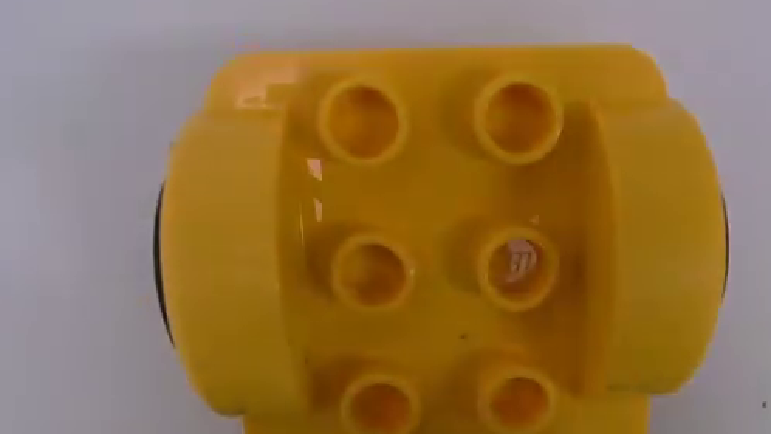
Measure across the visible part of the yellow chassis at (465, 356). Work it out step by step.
Actual span ≈ 5.7 cm
Opposite edges: (180, 356), (703, 356)
Span in the image = 703 − 180 = 523 px
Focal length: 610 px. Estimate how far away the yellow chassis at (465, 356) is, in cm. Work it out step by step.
Distance = focal length × actual span / span in the image = 610 × 5.7 / 523 = 6.6 cm
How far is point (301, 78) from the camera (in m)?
0.069
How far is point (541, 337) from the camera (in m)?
0.074
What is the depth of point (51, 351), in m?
0.113
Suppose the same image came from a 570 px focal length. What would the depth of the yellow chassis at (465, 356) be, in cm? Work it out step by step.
Distance = focal length × actual span / span in the image = 570 × 5.7 / 523 = 6.2 cm
